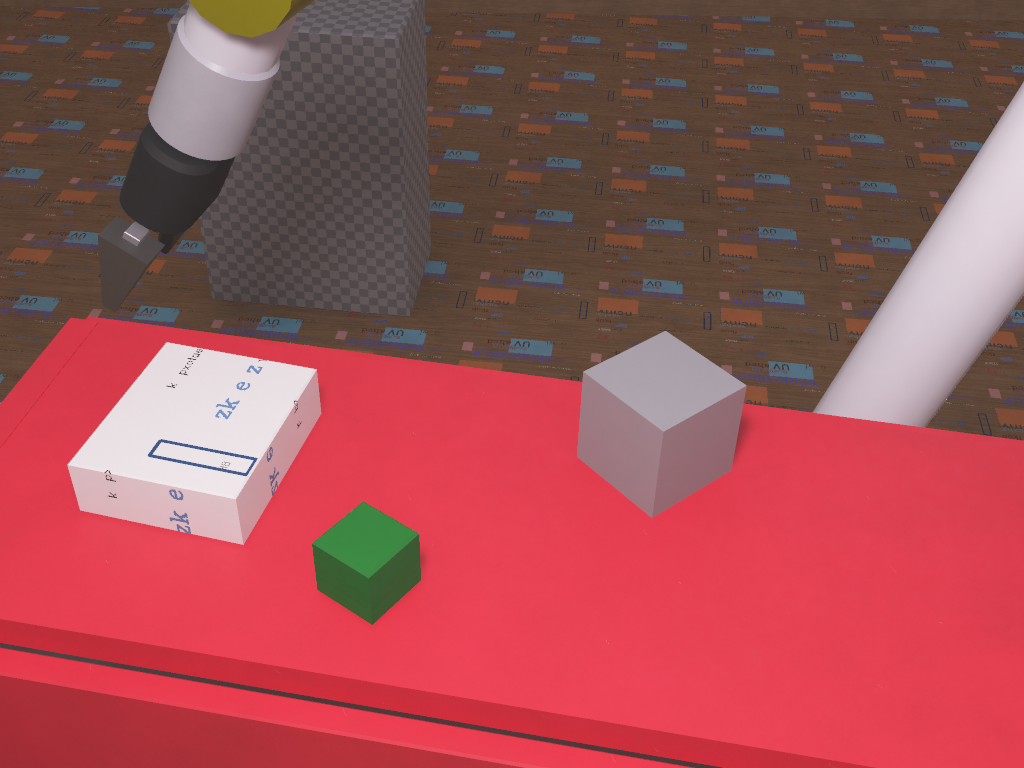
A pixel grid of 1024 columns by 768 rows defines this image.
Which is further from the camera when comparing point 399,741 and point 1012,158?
point 1012,158

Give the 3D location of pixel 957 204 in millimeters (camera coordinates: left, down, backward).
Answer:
(-228, -92, -617)

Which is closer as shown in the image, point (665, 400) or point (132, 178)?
point (665, 400)

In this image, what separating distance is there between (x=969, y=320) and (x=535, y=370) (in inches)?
67.43

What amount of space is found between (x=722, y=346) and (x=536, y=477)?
6.360 ft

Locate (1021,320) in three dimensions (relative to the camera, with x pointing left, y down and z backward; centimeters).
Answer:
(-105.5, -13.2, -250.1)

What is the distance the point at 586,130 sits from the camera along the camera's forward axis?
3125 millimetres

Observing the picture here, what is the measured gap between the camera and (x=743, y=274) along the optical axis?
8.575 feet

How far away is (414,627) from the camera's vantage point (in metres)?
0.453

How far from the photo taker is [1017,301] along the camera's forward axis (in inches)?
25.05

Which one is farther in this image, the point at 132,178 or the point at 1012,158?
the point at 132,178

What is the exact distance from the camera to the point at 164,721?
45.2 cm

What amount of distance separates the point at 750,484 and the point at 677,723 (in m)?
0.130

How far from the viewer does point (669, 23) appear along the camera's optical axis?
12.101 ft

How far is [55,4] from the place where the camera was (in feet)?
12.089

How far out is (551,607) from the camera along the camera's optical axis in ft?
1.515

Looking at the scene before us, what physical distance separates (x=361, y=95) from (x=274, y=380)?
5.674 ft

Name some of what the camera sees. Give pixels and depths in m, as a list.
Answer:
- box (198, 442): 0.491 m
